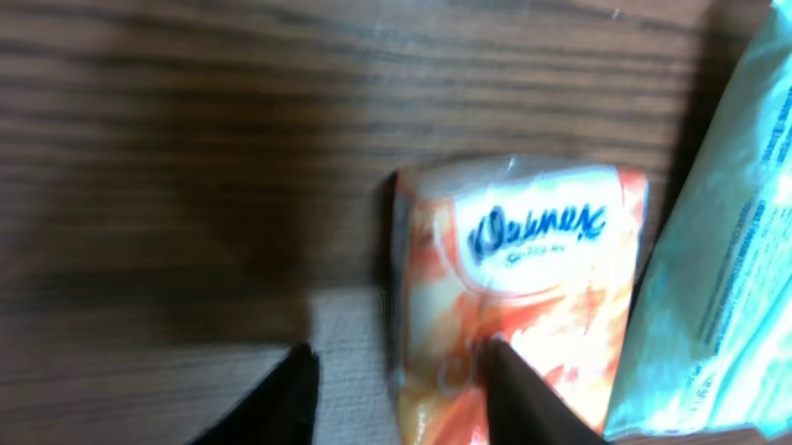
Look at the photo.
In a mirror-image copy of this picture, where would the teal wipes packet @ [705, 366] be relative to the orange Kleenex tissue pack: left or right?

left

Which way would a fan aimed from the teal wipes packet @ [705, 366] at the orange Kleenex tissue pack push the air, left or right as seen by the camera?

left

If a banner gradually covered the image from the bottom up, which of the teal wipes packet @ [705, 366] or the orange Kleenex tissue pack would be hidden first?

the teal wipes packet

